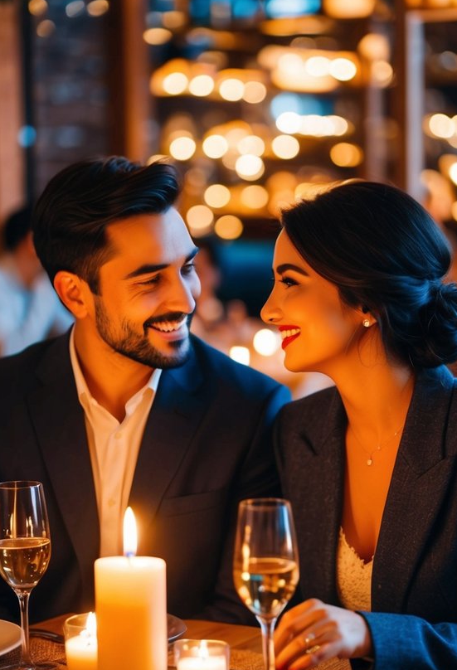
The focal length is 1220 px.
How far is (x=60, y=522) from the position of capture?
6.90ft

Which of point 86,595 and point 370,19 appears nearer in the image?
point 86,595

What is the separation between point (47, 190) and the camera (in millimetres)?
2263

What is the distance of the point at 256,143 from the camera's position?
8414 millimetres

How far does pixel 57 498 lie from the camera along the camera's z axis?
2.10m

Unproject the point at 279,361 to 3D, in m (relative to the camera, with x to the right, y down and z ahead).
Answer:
(0.17, 0.09, 4.22)

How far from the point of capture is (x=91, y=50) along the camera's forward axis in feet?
20.9

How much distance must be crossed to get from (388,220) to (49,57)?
446 cm

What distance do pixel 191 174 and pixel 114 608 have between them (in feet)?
22.6

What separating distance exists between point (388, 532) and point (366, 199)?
539mm

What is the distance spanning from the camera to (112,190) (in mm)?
2199

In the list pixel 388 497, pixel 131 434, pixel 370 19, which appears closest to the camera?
pixel 388 497

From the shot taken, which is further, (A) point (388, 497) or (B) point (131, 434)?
(B) point (131, 434)

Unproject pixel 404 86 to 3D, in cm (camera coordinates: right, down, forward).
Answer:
(82, -115, 572)

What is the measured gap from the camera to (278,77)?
816cm

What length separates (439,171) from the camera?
9619 millimetres

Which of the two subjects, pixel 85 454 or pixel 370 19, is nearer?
pixel 85 454

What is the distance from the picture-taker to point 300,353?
200cm

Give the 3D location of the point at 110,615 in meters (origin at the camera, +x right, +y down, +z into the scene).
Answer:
(-0.13, 0.31, 1.33)

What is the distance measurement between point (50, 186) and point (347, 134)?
20.9 feet

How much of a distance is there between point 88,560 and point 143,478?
169mm

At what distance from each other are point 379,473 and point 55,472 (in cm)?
56

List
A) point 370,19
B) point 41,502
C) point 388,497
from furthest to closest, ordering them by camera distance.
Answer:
point 370,19, point 388,497, point 41,502
